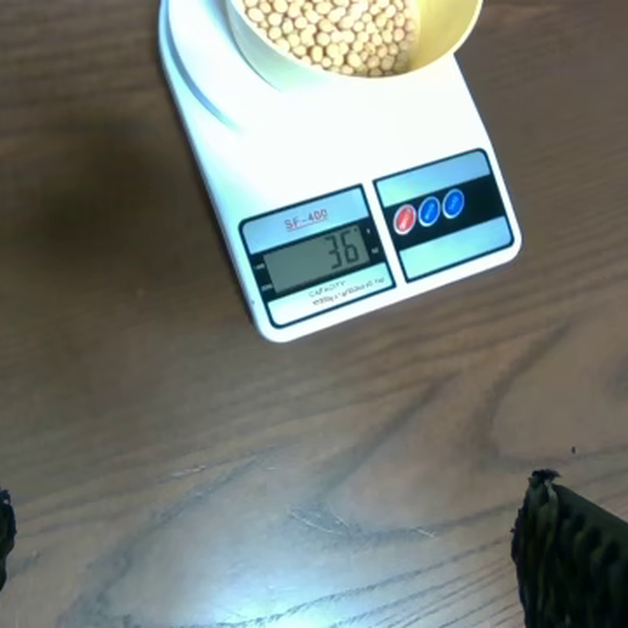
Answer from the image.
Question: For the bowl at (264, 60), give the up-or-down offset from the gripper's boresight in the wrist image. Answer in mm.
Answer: Approximately 64 mm up.

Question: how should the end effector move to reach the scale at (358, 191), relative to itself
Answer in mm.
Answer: 44 mm right, 3 mm up and 213 mm forward, relative to the hand.

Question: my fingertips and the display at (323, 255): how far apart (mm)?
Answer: About 197 mm.

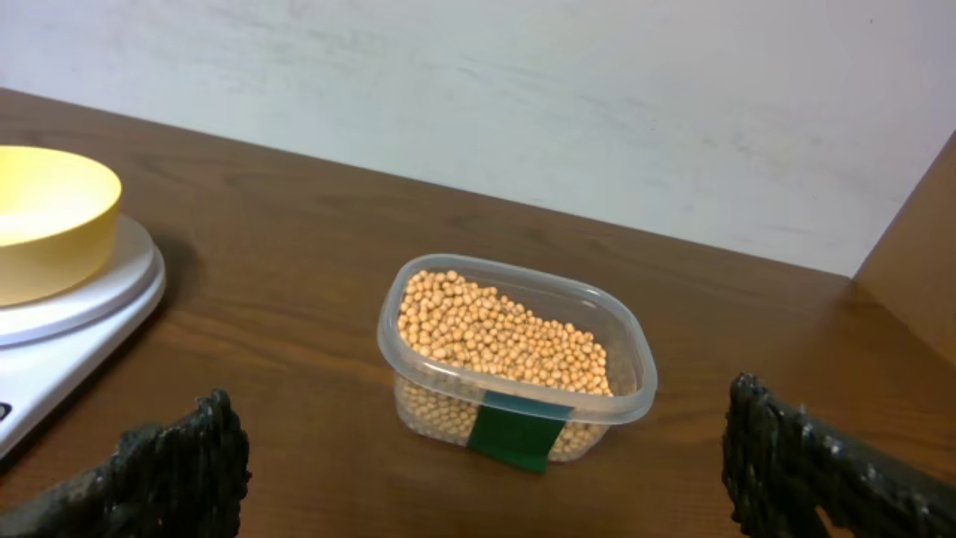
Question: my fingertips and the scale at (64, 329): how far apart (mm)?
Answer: About 279 mm.

